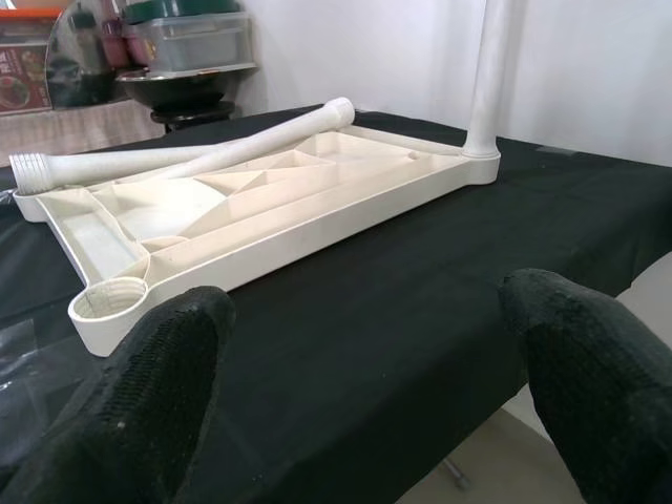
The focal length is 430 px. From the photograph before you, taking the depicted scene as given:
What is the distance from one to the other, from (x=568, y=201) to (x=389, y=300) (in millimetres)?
293

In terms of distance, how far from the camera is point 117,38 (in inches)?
51.40

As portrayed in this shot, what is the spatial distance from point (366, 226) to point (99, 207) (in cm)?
29.6

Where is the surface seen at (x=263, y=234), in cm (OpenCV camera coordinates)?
(-7.1, -1.7, 38.3)

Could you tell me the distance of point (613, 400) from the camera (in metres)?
0.064

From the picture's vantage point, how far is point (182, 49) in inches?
43.10

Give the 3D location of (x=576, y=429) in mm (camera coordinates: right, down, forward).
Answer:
(40, 30, 73)

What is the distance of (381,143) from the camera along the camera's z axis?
0.616m

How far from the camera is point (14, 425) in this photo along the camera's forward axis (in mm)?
239

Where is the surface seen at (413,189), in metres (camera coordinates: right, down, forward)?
(0.074, -0.068, 0.451)

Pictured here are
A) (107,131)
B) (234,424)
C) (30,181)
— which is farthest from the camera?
(107,131)

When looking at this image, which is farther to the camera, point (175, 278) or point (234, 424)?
point (175, 278)

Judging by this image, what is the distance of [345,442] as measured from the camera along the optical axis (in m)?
0.221

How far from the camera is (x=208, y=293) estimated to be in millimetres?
91

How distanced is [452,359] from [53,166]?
490 mm

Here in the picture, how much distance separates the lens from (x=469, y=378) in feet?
0.918

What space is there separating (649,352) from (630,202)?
0.506m

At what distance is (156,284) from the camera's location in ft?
0.974

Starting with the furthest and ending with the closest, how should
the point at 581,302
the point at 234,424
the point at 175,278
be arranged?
the point at 175,278 > the point at 234,424 > the point at 581,302

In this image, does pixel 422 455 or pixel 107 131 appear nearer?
pixel 422 455

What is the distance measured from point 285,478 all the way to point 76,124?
139.8 centimetres

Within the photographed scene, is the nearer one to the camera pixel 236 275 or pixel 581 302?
pixel 581 302

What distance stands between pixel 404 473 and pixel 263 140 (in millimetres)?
470
